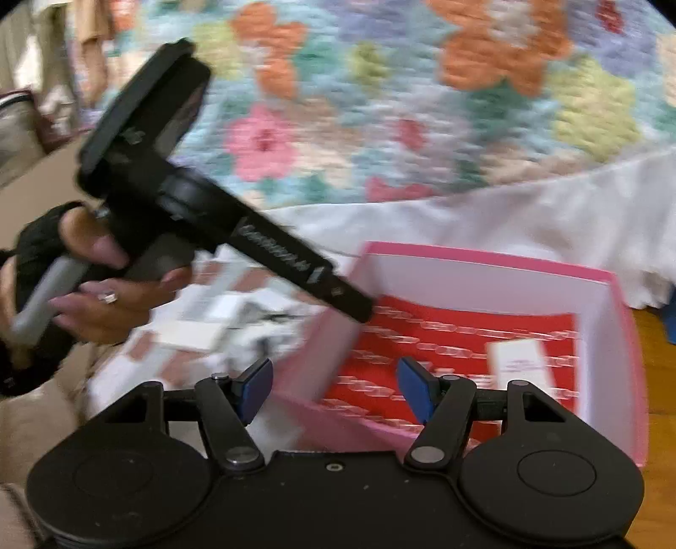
Roughly how much farther back than pixel (460, 422) is pixel (463, 310)?
(1) 283 mm
(2) 521 mm
-> 1
camera to pixel (162, 279) longer than camera to pixel (579, 407)?
(1) No
(2) Yes
-> 1
How far is pixel (283, 420) from me, looking through this camera?
(1) 163 mm
(2) 332 mm
-> 2
